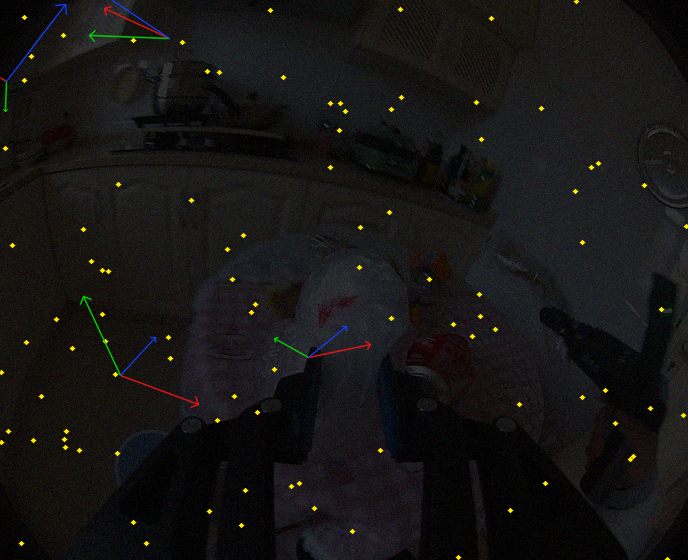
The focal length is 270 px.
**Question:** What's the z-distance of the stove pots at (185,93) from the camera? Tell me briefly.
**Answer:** I'd say 27.1 inches.

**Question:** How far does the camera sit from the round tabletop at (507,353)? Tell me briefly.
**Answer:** Roughly 15.8 inches.

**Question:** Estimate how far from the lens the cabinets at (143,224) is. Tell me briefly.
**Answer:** About 29.4 inches from the camera.

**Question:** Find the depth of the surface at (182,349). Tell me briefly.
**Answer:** Close to 39.0 inches.

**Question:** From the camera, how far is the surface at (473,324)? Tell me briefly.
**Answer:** I'd estimate 17.8 inches.

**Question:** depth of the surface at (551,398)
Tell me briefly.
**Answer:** 26.9 inches.

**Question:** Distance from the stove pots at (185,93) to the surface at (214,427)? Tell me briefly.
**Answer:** Estimated: 46.8 inches.

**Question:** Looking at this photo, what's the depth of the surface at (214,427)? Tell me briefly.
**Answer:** 2.6 inches or so.

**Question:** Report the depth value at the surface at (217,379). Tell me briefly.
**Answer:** Looks like 9.2 inches.

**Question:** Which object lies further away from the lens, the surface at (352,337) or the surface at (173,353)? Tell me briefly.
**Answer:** The more distant is the surface at (173,353).

